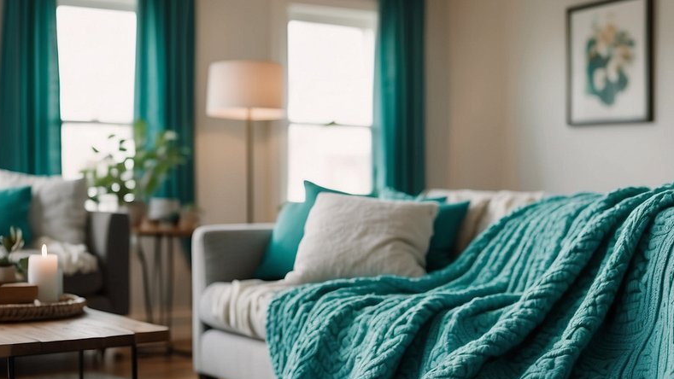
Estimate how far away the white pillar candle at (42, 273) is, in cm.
313.9
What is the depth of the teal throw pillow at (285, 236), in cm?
383.8
